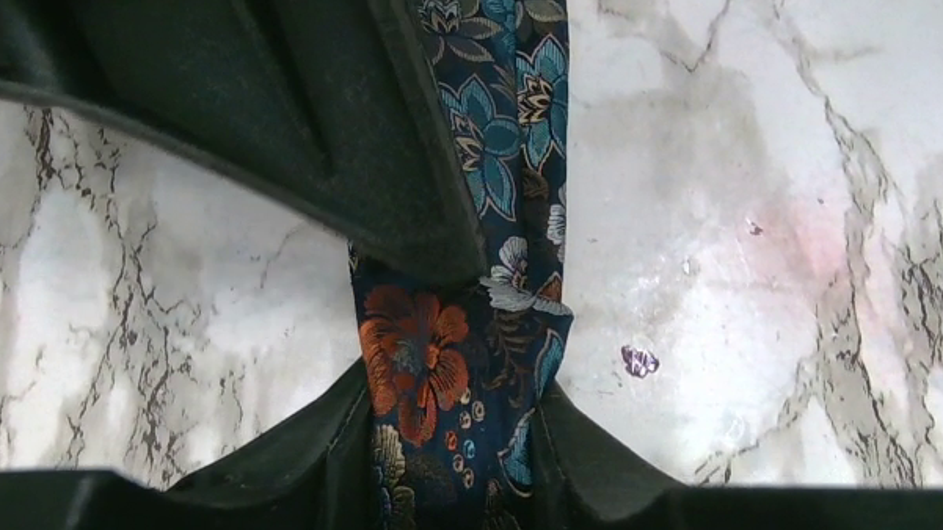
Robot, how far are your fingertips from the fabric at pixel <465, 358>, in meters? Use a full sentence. Distance from the claw tips to the fabric at pixel <465, 358> is estimated at 0.035 m.
